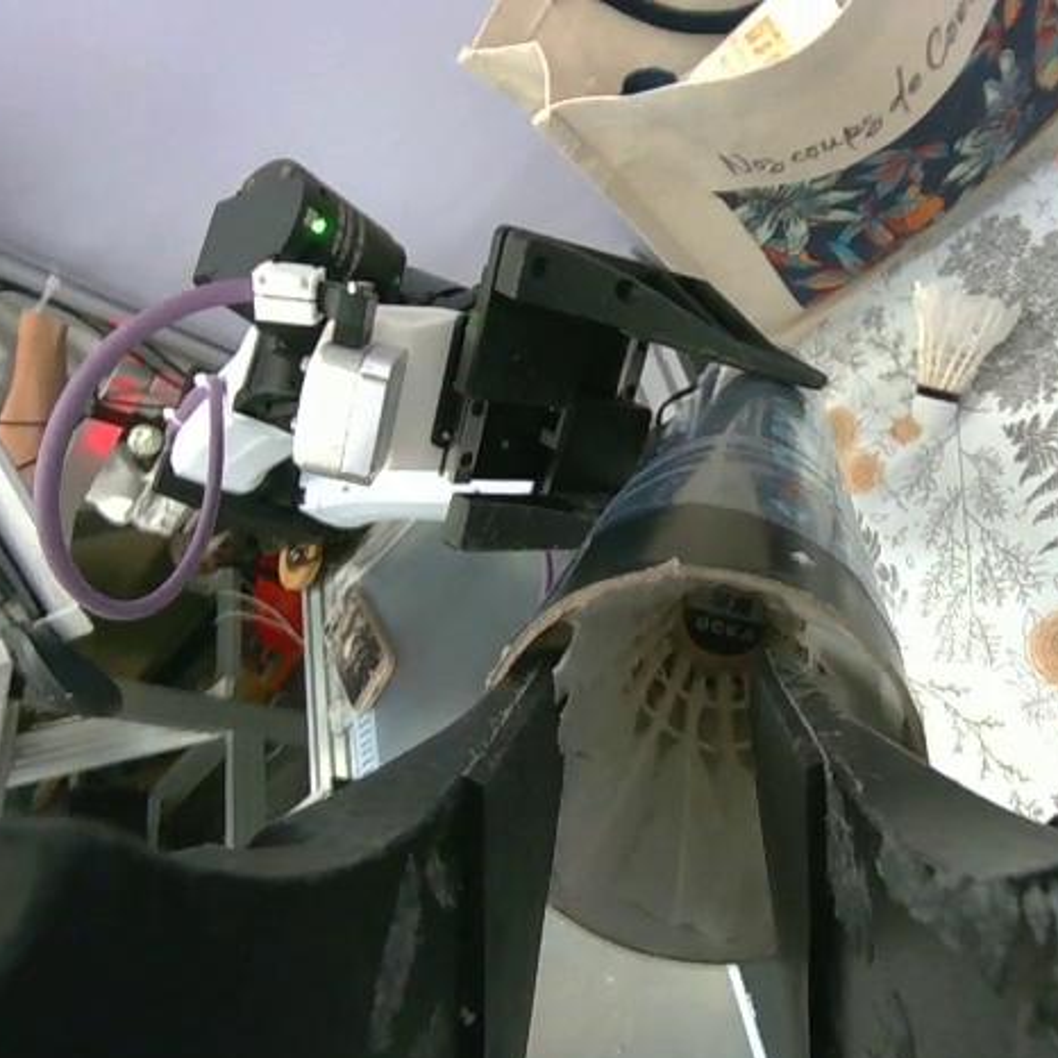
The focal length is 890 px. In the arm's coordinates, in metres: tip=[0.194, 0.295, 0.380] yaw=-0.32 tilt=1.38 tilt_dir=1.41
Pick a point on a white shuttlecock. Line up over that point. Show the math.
White shuttlecock: at (689, 750)
Spot straight below the gripper: (652, 670)
Error right in the picture: about -0.009 m (as if seen from straight overhead; perspective puts the point's pixel right of the landing spot)
Error up in the picture: about -0.008 m
Picture right, in the arm's axes = (cos(yaw), sin(yaw)) = (cos(-0.32), sin(-0.32)) = (0.949, -0.315)
Picture up, in the arm's axes = (-sin(yaw), cos(yaw)) = (0.315, 0.949)
Move = error right * picture right + error up * picture up = -0.009 * (0.949, -0.315) + (-0.008) * (0.315, 0.949) = (-0.011, -0.005) m
Goal = tip + move = (0.194, 0.295) + (-0.011, -0.005) = (0.183, 0.290) m
Distance to move = sqrt((-0.011)^2 + (-0.005)^2) = 0.012 m
Lined up already (within 0.02 m)? 0.012 < 0.02, so yes
